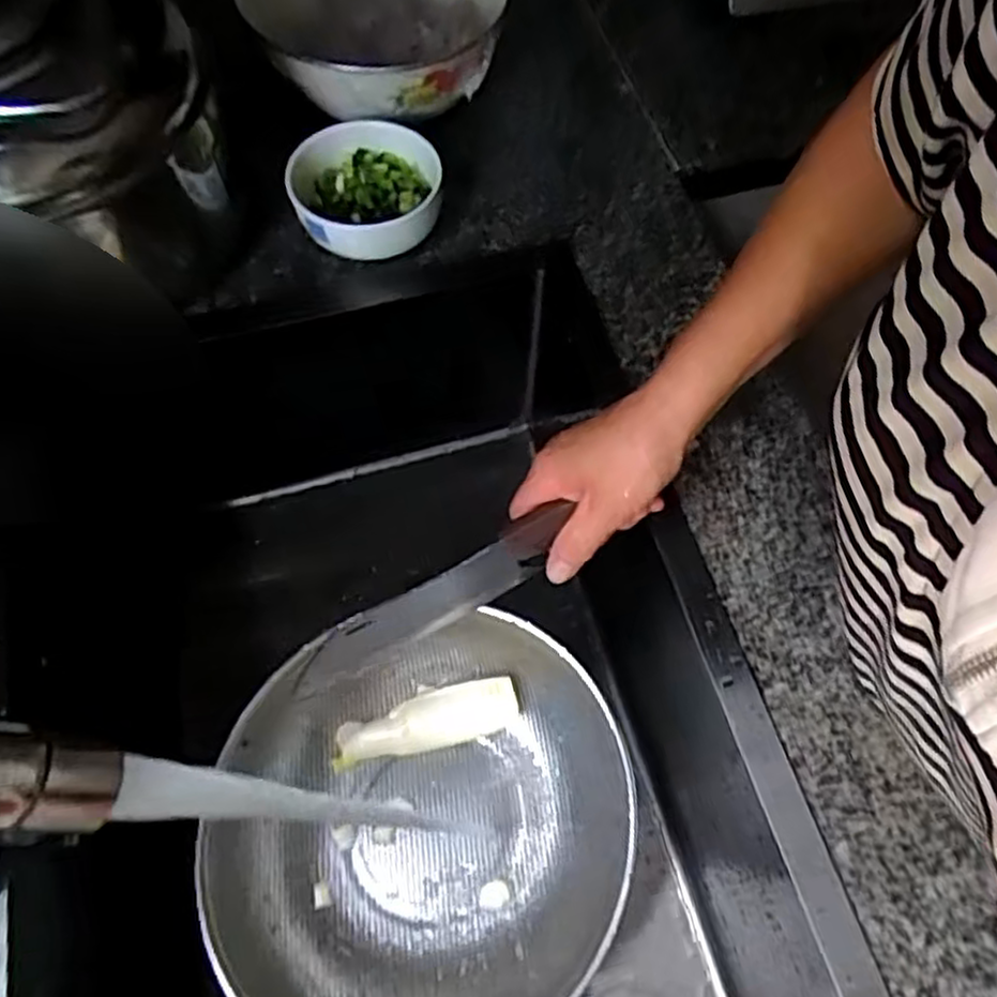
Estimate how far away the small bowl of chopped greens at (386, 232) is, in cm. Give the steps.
Endpoints: (285, 191), (441, 191)
Physical size ≈ 11.2 cm
Size in pixels = 441 - 285 = 156 px
Focal length ≈ 780 px
Distance from the camera = focal length * physical size / size in pixels = 780 * 11.2 / 156 = 56.0 cm
